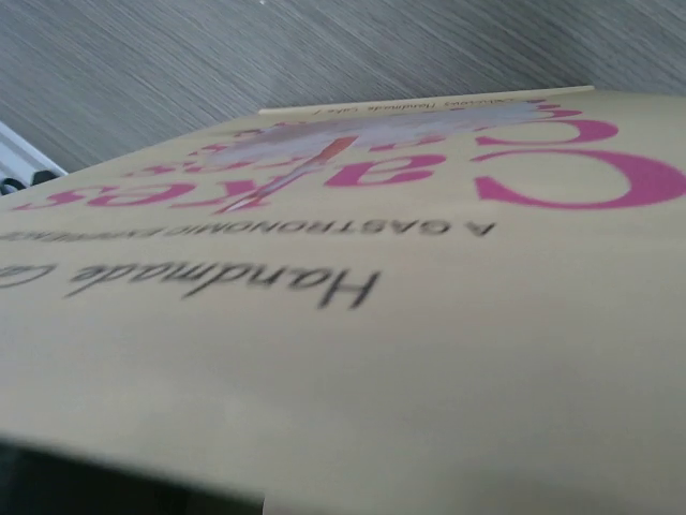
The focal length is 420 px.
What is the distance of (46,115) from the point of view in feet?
1.192

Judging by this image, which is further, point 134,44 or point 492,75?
point 134,44

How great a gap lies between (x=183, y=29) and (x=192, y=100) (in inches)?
1.87

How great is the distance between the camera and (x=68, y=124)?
360mm

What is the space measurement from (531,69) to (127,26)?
0.285 metres

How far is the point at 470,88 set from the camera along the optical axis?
25.3cm

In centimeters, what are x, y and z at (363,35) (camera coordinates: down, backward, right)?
(-13.8, -26.1, 1.2)

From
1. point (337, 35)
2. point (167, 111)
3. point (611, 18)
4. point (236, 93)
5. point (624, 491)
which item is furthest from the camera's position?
point (167, 111)

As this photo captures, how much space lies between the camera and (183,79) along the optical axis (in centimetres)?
31.1

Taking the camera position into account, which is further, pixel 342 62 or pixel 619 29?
pixel 342 62

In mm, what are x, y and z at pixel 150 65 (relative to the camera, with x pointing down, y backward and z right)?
(-145, -315, -147)

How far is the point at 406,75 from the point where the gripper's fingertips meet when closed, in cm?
17.8

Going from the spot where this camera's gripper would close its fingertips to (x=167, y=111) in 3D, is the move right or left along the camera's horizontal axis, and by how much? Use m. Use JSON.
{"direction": "left", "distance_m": 0.135}

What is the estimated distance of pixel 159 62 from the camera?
312 millimetres

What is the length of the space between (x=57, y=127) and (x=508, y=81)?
14.51 inches

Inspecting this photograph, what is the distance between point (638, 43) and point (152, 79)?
319 mm

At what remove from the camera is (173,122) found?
32.7 cm

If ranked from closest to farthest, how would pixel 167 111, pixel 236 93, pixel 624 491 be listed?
pixel 624 491 < pixel 236 93 < pixel 167 111

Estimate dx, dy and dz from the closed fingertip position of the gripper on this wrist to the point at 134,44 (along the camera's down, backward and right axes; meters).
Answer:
(-0.178, -0.163, -0.155)

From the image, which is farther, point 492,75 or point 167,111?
point 167,111

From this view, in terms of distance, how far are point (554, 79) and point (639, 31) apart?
0.143ft

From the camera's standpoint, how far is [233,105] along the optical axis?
12.04 inches

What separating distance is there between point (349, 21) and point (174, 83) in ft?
0.470

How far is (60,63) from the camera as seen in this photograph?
34.0cm

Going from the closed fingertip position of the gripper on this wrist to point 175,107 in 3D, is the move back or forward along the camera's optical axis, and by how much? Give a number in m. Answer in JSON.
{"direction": "forward", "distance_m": 0.172}

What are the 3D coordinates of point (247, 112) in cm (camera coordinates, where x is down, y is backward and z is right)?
(-10.5, -30.4, -7.1)

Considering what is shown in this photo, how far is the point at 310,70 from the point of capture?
27.9cm
